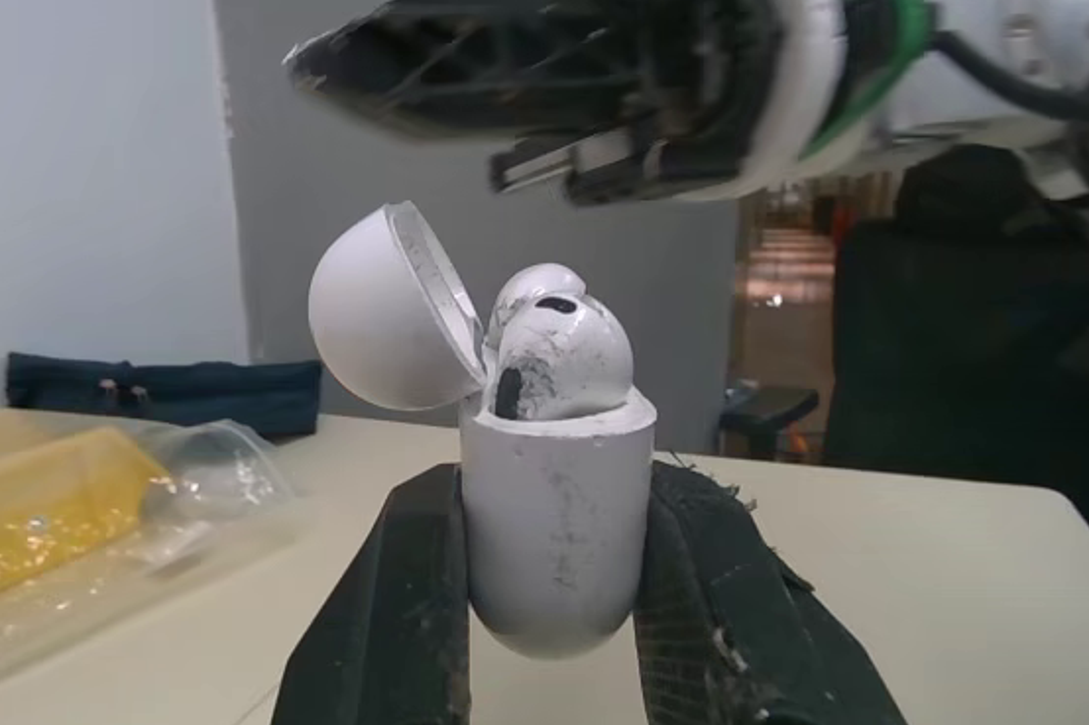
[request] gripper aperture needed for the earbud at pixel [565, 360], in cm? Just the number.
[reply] 1.3
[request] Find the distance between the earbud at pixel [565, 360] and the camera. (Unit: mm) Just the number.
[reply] 74
